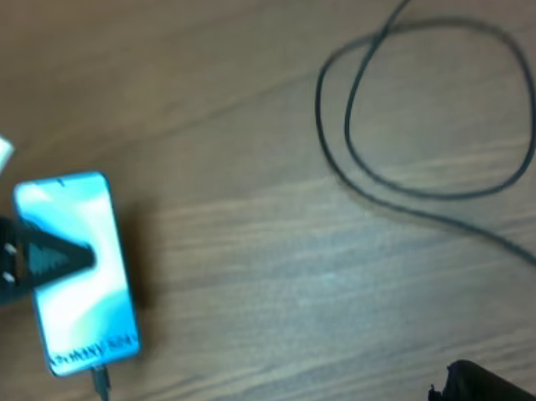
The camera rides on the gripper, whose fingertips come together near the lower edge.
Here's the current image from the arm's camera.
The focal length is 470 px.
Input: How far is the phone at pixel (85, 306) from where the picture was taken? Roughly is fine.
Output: 38 cm
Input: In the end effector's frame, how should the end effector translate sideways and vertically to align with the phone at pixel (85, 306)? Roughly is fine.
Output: 11 cm to the left, then 15 cm down
